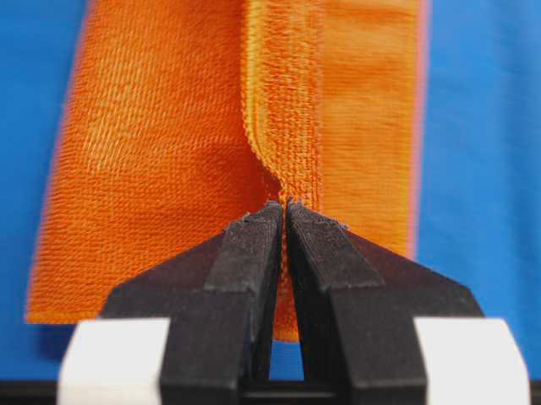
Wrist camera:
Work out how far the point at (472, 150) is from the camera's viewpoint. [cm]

22.8 centimetres.

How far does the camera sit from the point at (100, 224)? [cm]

19.7 centimetres.

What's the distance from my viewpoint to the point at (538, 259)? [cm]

21.7 centimetres.

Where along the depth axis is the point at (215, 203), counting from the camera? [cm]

20.0 centimetres.

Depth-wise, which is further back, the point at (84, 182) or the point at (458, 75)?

The point at (458, 75).

